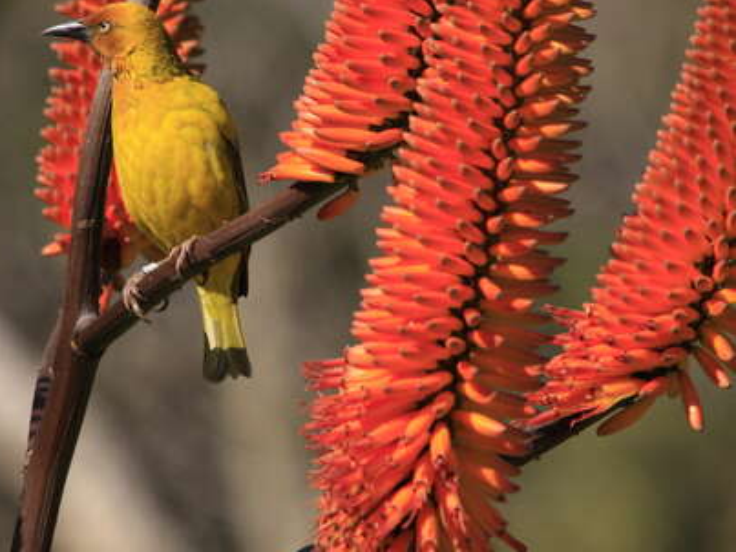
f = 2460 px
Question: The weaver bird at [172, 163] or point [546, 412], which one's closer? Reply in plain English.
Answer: Between the weaver bird at [172, 163] and point [546, 412], the nearer to the camera turns out to be point [546, 412].

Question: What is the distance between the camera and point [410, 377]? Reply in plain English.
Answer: From the lens, point [410, 377] is about 52.8 cm away.

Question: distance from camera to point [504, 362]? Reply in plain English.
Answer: The camera sees point [504, 362] at a depth of 51.9 cm.

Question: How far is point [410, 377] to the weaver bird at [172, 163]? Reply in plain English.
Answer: From point [410, 377] to the weaver bird at [172, 163] it is 46.4 cm.

